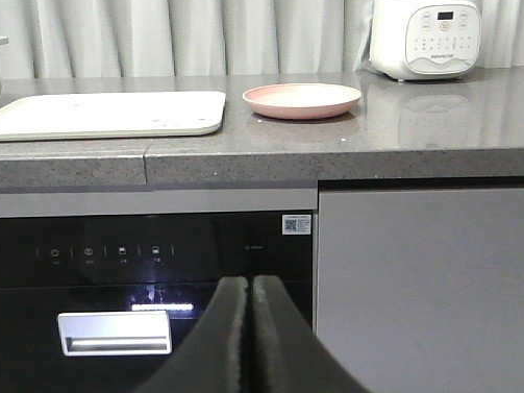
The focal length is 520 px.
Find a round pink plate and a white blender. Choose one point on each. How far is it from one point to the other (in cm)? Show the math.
Round pink plate: pixel (307, 98), depth ≈ 93.1 cm
White blender: pixel (425, 25), depth ≈ 101.8 cm
Difference in the image plane ≈ 28.5 cm
Depth difference = 101.8 − 93.1 = 8.7 cm
Distance = √(difference in the image plane² + depth difference²) = √(28.5² + 8.7²) = 29.8 cm
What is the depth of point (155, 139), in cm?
73.7
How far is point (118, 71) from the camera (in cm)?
127.4
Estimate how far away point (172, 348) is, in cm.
79.9
